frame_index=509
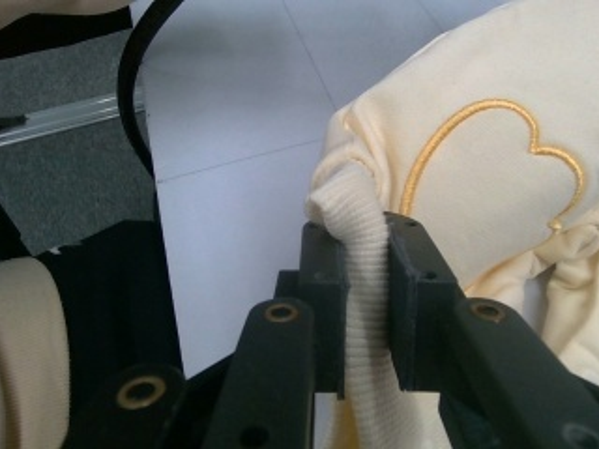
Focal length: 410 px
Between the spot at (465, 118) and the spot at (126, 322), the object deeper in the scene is the spot at (126, 322).
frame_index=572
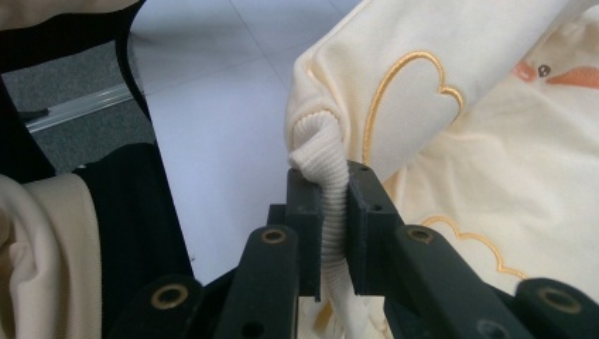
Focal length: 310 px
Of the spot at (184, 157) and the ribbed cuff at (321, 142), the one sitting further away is the spot at (184, 157).
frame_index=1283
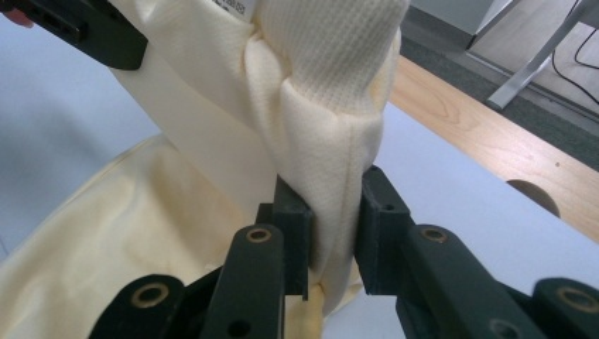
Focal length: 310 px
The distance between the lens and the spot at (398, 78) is 343 mm.
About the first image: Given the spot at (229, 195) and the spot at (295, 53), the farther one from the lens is the spot at (295, 53).
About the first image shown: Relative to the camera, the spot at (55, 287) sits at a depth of 270 mm.
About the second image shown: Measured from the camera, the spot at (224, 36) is 292 mm away.
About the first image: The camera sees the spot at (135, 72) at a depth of 260 mm.
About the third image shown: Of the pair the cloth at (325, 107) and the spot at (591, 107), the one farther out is the spot at (591, 107).
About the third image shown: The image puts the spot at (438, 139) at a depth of 269 mm.
